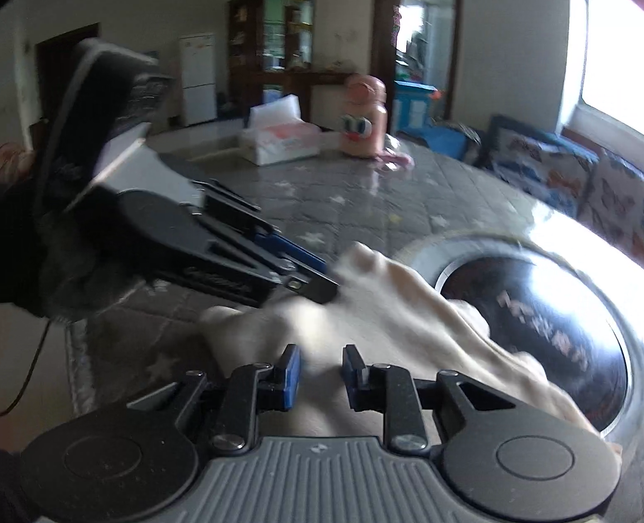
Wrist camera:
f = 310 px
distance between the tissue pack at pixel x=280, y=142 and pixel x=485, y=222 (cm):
34.0
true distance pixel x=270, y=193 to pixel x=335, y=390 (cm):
31.1
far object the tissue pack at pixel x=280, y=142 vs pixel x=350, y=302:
tissue pack at pixel x=280, y=142
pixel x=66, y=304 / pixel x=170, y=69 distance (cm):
494.8
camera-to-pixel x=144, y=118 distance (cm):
12.9
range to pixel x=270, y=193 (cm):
40.0
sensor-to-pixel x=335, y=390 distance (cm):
14.0
